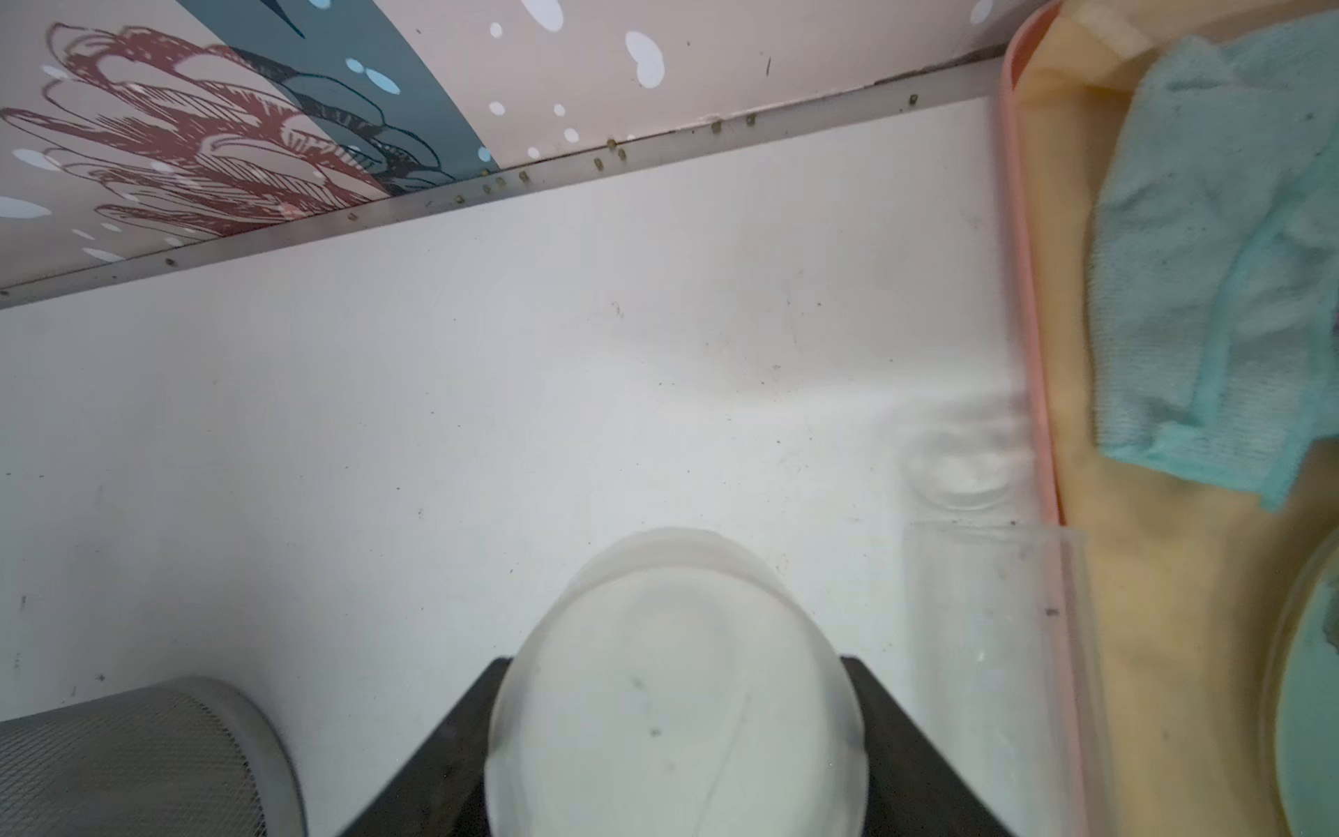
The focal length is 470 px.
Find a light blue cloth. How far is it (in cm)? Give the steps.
Location: (1215, 224)
Endpoints: (1213, 45), (1213, 483)
Span in pixels = 483 - 45 = 438 px
Real span ~ 14.8 cm
Depth = focal length * real span / span in pixels = 470 * 14.8 / 438 = 15.9 cm
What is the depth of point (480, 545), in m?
0.250
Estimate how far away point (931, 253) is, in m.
0.217
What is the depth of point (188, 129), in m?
0.281
